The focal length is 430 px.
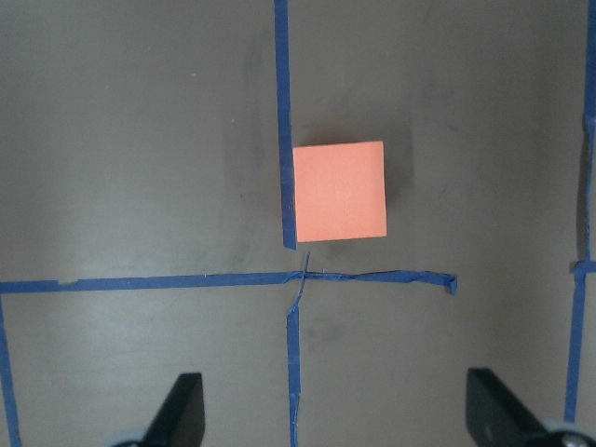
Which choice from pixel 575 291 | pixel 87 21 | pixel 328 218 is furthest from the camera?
pixel 575 291

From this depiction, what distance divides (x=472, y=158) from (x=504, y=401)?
251 mm

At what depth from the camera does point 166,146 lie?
1.097 feet

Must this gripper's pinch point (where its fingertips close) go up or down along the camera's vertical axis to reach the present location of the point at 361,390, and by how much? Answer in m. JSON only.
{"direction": "down", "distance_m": 0.083}

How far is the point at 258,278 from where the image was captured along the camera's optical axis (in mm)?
351

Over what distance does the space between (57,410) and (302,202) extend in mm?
283

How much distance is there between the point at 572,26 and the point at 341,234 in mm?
238

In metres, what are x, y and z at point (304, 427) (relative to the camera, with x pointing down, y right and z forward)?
(0.174, 0.004, 0.371)

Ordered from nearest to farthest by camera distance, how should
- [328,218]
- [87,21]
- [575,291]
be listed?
[328,218] → [87,21] → [575,291]

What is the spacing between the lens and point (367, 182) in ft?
0.92

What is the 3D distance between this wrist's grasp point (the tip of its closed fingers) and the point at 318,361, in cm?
21.0

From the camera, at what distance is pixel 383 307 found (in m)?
0.36

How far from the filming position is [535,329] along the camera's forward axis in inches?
14.15

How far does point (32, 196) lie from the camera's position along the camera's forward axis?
0.34 m

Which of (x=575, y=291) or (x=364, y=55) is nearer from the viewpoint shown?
(x=364, y=55)

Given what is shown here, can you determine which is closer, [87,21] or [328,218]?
[328,218]

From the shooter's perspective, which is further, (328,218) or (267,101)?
(267,101)

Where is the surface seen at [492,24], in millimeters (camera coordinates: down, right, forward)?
(-150, 144, 322)

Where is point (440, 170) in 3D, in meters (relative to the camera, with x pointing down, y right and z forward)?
(-0.042, 0.111, 0.339)

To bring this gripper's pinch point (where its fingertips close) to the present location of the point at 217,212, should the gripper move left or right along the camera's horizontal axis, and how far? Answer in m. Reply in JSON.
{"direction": "left", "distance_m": 0.077}

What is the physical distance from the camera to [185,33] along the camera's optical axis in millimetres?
322

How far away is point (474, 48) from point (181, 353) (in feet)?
1.10

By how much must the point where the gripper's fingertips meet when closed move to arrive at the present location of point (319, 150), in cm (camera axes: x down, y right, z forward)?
(-10.6, 0.1, 11.8)

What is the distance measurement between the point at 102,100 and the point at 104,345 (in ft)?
0.65

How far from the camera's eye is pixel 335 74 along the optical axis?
0.33 m

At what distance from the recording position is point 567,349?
36.2 cm

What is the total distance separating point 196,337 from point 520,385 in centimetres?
27.6
